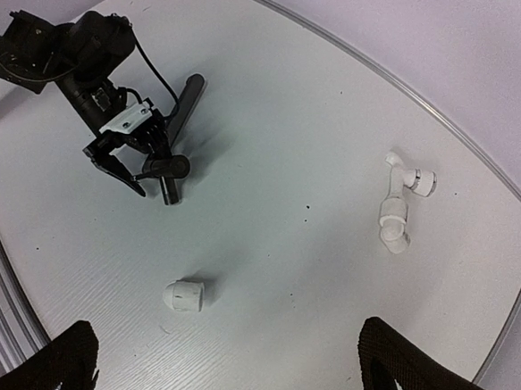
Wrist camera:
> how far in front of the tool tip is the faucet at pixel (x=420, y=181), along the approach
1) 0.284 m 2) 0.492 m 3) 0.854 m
1
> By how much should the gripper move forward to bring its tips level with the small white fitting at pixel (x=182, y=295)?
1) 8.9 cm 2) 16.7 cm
2
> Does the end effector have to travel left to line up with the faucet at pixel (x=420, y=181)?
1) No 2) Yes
1
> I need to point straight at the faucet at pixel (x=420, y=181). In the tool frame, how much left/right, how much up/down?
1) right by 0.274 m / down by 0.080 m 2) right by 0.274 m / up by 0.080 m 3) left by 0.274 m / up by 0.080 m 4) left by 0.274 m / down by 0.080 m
1
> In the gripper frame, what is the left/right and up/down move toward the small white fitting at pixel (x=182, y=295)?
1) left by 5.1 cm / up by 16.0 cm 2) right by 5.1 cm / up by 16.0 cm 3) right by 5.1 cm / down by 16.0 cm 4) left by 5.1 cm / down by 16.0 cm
4
